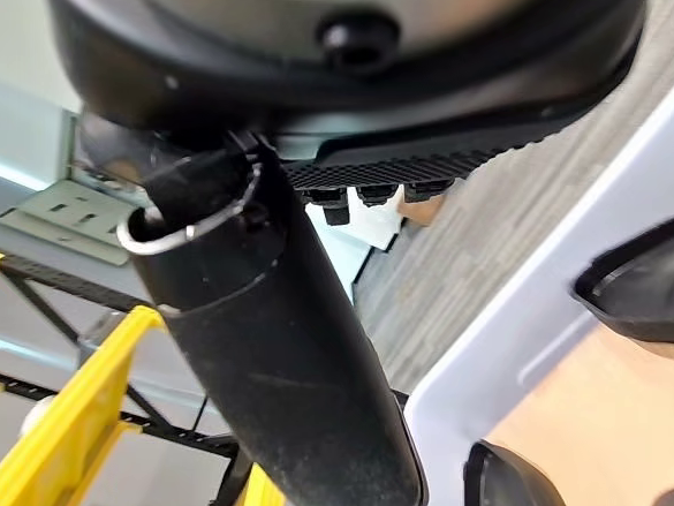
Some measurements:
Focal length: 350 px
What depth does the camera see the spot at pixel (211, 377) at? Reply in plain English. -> It's about 2.5 in away.
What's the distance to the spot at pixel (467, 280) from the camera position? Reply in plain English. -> Close to 51.9 in.
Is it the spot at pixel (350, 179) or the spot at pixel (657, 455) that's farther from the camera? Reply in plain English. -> It would be the spot at pixel (657, 455).
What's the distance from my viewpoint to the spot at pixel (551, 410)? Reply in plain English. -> 13.6 in.
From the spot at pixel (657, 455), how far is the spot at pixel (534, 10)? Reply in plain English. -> Approximately 13.7 in.
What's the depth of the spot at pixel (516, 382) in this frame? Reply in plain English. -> It's about 15.8 in away.
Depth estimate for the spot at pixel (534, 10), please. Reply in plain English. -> Depth: 1.8 in.
